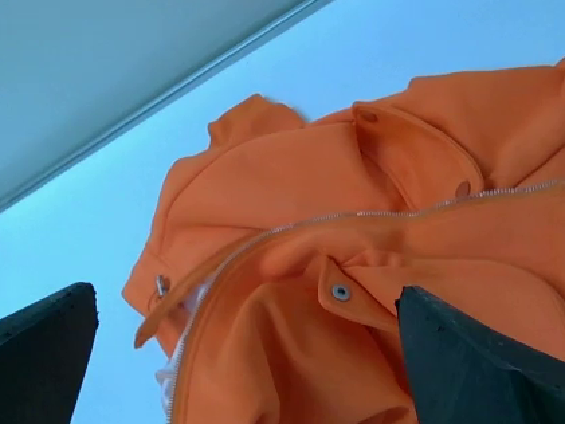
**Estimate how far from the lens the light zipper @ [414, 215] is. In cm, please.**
About 40.5 cm

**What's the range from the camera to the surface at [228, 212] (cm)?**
About 50.0 cm

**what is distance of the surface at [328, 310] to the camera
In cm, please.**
About 36.6 cm

